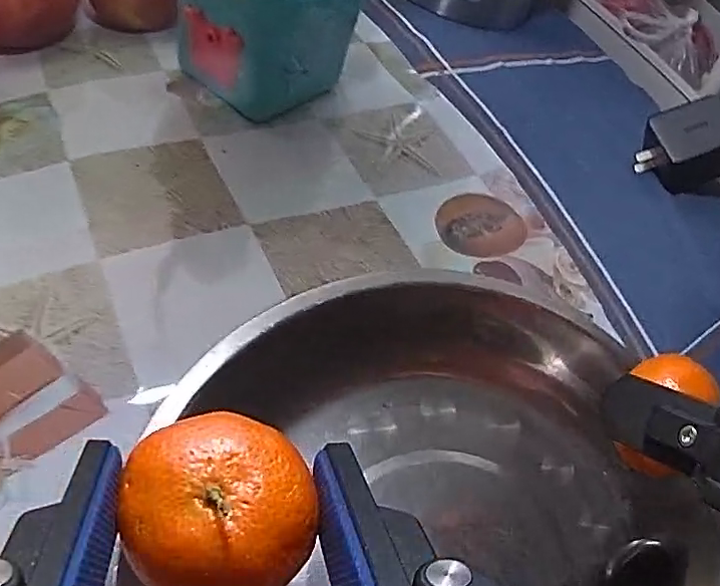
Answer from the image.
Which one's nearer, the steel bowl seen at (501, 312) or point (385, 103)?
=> steel bowl seen at (501, 312)
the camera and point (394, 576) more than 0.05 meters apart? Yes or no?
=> Yes
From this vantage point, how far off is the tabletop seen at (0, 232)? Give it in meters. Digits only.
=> 0.233
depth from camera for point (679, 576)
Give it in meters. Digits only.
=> 0.216
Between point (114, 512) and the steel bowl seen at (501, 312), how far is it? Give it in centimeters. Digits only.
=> 18.2
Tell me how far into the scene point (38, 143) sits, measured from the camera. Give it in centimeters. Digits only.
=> 26.6
